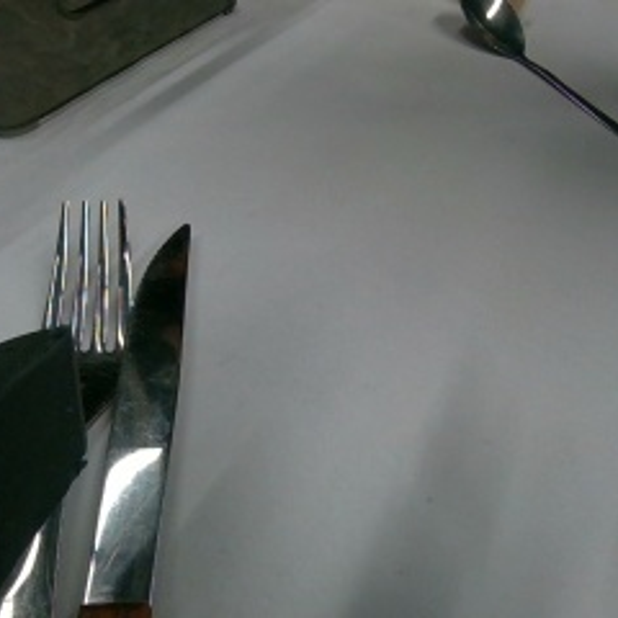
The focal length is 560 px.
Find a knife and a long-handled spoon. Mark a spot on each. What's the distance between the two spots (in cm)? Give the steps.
Knife: pixel (150, 336), depth ≈ 14.8 cm
Long-handled spoon: pixel (608, 122), depth ≈ 25.2 cm
Gap across the image ≈ 20.1 cm
Depth gap = 25.2 - 14.8 = 10.4 cm
Total distance = √(gap across the image² + depth gap²) = √(20.1² + 10.4²) = 22.6 cm
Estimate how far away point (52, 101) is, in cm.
20.7
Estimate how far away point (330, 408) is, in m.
0.146
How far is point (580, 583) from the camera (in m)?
0.125
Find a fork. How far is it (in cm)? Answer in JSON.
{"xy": [91, 258], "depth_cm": 16.9}
